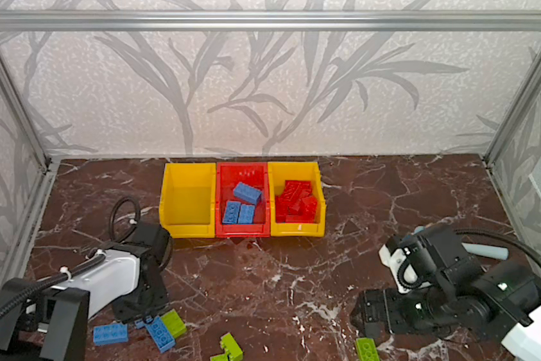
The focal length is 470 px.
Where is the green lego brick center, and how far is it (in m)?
(229, 345), 0.887 m
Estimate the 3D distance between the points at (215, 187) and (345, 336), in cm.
42.3
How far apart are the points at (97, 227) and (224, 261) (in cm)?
31.0
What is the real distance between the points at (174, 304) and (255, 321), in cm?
16.9
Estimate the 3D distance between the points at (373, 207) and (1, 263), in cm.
87.5
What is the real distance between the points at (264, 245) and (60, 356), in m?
0.62
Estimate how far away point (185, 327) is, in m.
0.93
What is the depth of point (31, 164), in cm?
123.7
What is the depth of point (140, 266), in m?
0.70
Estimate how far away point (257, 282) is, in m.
1.00
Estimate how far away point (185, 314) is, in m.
0.95
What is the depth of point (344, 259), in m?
1.04
